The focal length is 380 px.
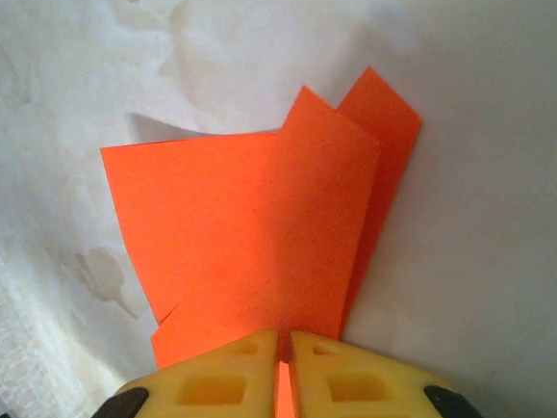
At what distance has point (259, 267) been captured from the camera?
0.312ft

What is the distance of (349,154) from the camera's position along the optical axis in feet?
0.224

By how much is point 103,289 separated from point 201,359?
10.2 centimetres

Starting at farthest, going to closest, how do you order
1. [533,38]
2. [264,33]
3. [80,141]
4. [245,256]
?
[80,141], [245,256], [264,33], [533,38]

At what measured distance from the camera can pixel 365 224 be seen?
0.234 feet

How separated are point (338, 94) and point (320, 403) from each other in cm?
5.1

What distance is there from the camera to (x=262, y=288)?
97mm

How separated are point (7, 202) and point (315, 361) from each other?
210 mm

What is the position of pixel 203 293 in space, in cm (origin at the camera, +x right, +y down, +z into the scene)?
(-2.2, 2.5, 11.4)

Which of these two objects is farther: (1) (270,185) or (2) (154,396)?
(1) (270,185)

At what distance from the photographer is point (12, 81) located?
156 millimetres

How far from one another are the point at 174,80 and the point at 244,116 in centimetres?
2.4

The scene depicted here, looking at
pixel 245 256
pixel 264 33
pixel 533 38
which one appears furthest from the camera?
pixel 245 256

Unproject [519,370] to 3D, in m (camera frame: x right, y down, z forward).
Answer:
(0.039, 0.026, 0.060)

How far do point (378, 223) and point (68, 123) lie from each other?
0.386 feet

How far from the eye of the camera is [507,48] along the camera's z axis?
4.8 cm

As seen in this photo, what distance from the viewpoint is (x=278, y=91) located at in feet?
0.241

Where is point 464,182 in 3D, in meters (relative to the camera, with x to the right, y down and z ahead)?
(0.028, -0.004, 0.057)

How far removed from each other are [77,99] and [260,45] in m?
0.082

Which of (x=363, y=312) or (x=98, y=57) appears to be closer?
(x=363, y=312)

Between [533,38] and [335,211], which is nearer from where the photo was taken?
[533,38]

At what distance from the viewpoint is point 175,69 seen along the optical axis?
9.1 centimetres

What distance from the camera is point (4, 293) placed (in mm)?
283
